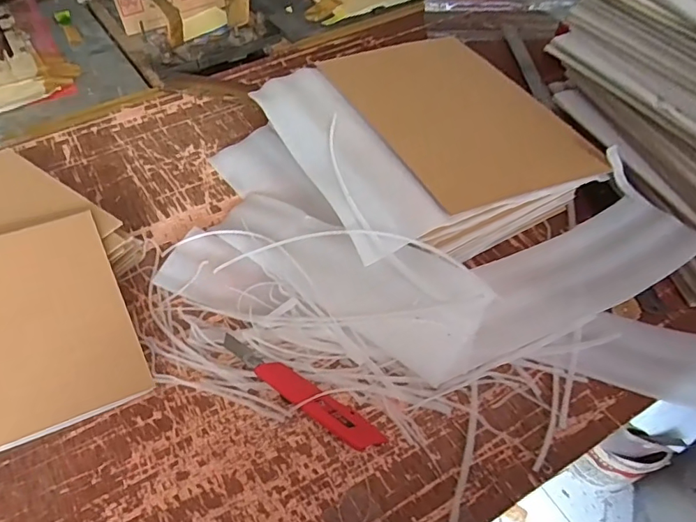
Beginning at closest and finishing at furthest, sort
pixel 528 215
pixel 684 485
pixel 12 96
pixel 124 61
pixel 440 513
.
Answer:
pixel 440 513 → pixel 528 215 → pixel 12 96 → pixel 124 61 → pixel 684 485

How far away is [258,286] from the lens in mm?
534

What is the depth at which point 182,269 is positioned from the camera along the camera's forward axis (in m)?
0.54

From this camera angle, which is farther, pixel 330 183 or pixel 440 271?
pixel 330 183

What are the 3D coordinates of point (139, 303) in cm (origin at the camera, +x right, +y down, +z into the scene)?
(-23.3, 4.8, 52.3)

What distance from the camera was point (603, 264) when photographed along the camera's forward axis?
0.60 m

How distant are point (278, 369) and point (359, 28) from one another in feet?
2.58

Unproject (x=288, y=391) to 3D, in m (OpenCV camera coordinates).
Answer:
(-0.057, 0.124, 0.454)

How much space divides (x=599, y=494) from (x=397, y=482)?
3.781 feet

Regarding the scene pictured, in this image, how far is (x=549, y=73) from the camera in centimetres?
88.4

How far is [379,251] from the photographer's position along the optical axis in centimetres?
50.1

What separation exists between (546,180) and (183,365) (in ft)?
1.73

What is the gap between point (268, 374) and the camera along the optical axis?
18.11 inches

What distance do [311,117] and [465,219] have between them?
0.24 m

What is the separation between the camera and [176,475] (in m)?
0.41

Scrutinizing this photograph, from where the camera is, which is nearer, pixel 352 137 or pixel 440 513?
pixel 440 513

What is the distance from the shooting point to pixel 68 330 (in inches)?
19.91

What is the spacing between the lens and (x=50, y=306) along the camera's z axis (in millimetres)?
509

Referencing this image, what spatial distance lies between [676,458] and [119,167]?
4.290 ft

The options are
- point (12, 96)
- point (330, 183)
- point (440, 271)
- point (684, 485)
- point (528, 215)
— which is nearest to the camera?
point (440, 271)

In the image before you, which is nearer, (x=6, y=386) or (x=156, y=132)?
(x=6, y=386)

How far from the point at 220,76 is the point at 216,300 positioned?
524 millimetres

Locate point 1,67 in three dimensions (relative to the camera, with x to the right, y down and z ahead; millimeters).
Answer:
(-645, -361, 873)
